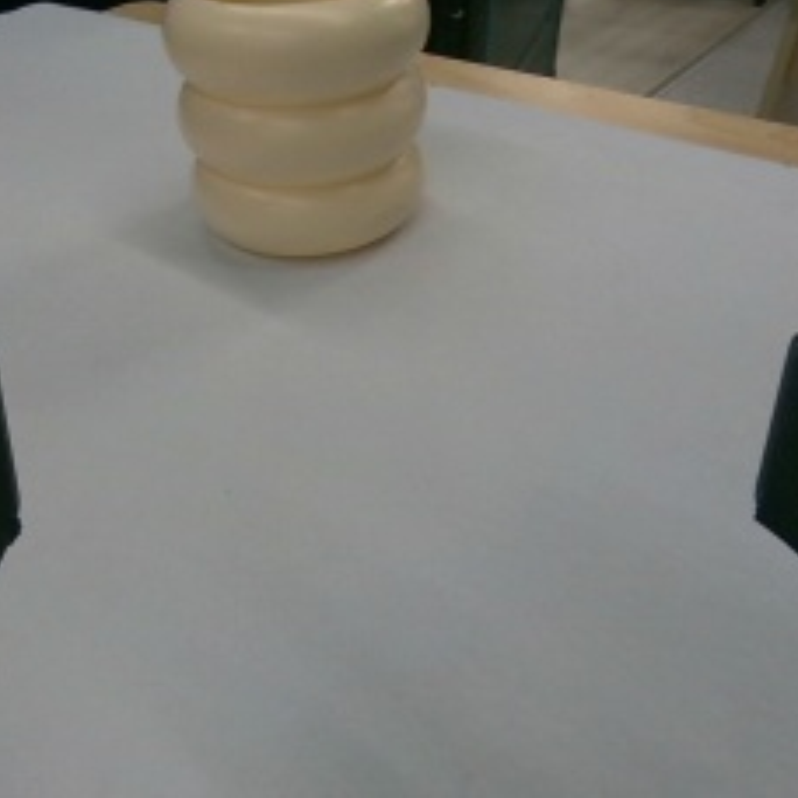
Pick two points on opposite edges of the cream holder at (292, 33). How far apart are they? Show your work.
True size ≈ 9.5 cm
Edge pixels: (180, 106), (421, 106)
Size in pixels = 421 - 180 = 241 px
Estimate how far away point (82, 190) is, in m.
0.381
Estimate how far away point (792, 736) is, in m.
0.163
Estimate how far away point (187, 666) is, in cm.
18.5
